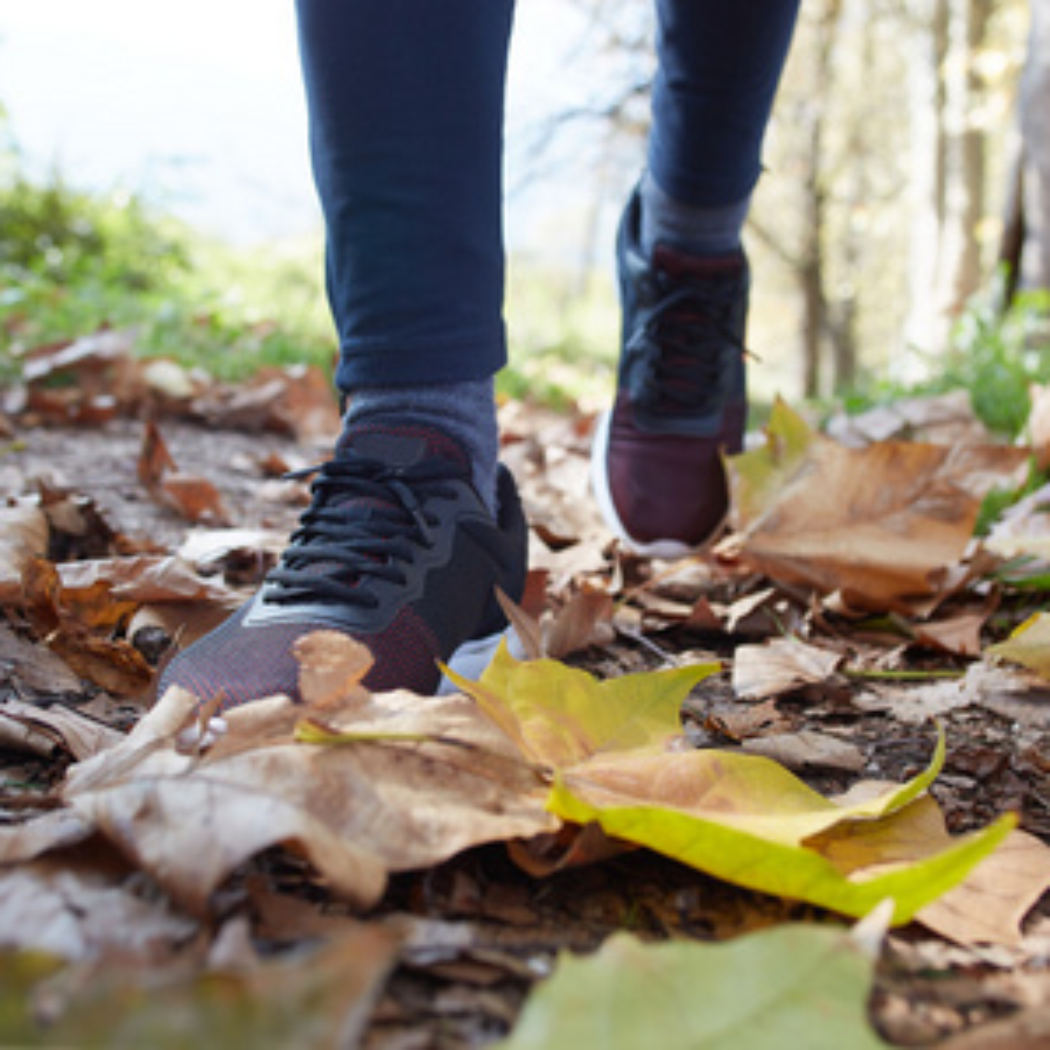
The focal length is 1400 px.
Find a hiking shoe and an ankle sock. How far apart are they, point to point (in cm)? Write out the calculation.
Hiking shoe: at (376, 575), depth ≈ 68.2 cm
Ankle sock: at (439, 414), depth ≈ 75.3 cm
Offset in the image plane ≈ 8.8 cm
Depth offset = 75.3 - 68.2 = 7.1 cm
Straight-line distance = √(offset in the image plane² + depth offset²) = √(8.8² + 7.1²) = 11.3 cm
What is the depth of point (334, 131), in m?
0.69
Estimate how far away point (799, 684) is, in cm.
75.6
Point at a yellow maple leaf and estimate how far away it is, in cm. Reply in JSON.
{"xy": [708, 792], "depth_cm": 53.4}
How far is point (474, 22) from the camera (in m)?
0.69
